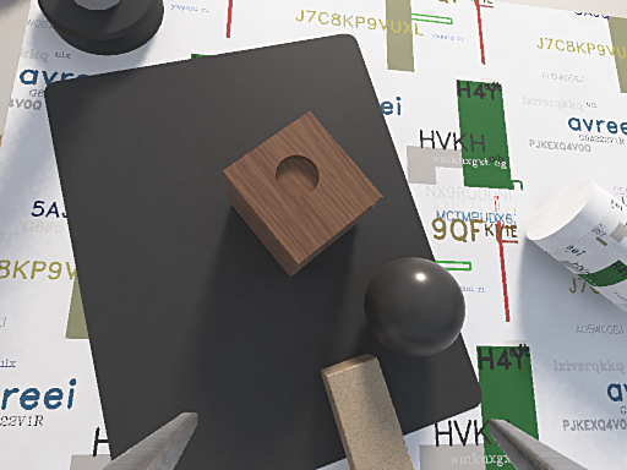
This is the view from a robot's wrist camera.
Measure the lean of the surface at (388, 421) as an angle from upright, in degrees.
roughly 90°
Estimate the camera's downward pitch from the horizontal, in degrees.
roughly 76°
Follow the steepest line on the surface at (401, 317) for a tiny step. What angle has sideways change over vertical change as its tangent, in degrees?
roughly 52°
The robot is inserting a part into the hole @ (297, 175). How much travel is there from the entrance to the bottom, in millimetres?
roughly 5 mm
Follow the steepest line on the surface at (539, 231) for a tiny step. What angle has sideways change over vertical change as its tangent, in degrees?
roughly 0°
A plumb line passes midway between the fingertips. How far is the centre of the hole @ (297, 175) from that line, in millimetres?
roughly 120 mm
